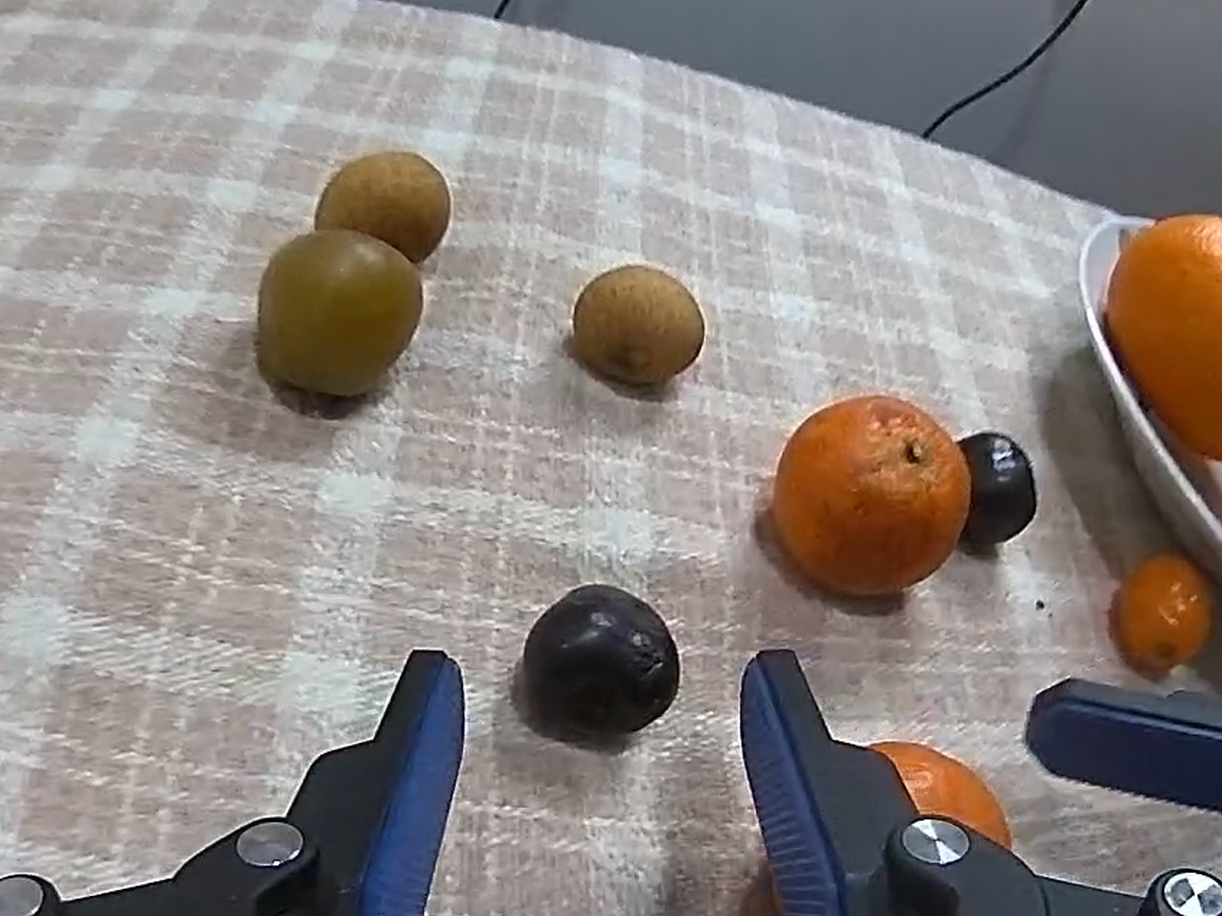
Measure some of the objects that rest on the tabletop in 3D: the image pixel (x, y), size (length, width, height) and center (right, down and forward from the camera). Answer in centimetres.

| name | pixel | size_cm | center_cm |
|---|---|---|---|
| black round fruit | [599, 662] | [2.4, 2.0, 1.6] | [-0.2, 3.3, 13.9] |
| green round fruit | [336, 309] | [2.9, 2.2, 2.4] | [-5.2, -2.5, 16.1] |

